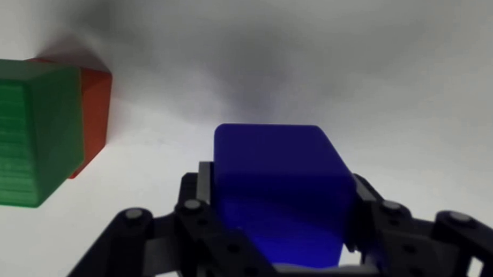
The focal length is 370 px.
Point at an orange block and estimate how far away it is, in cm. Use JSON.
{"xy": [97, 79], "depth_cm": 20.6}
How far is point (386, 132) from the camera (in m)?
0.22
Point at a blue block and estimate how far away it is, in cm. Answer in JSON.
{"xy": [283, 180], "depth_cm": 13.5}
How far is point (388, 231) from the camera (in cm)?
10.1
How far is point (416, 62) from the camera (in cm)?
21.0
